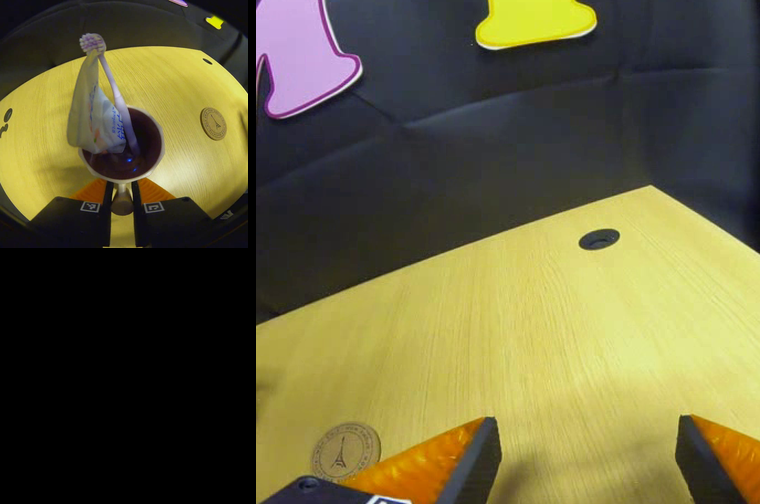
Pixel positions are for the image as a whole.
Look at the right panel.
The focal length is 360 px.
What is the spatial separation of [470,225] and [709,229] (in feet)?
1.102

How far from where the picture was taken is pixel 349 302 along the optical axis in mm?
503

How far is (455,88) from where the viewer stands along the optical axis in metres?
0.422

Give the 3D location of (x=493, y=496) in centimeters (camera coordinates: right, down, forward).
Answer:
(-1.7, 16.8, 17.0)

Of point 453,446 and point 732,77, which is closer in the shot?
point 453,446

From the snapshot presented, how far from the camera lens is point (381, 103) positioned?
1.367ft

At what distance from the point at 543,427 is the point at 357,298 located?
390 millimetres

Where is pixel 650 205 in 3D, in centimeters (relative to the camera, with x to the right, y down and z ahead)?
(19.6, -7.7, 46.6)

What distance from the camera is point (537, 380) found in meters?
0.252

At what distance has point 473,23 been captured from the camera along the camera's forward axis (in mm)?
373

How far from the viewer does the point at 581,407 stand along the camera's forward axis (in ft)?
0.706

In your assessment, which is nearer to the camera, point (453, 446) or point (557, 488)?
point (453, 446)

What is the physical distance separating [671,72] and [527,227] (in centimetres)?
34.8

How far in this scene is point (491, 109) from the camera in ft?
1.460

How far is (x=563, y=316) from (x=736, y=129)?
0.433 m

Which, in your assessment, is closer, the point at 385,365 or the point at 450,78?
the point at 385,365

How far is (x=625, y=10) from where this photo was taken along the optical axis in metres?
0.370
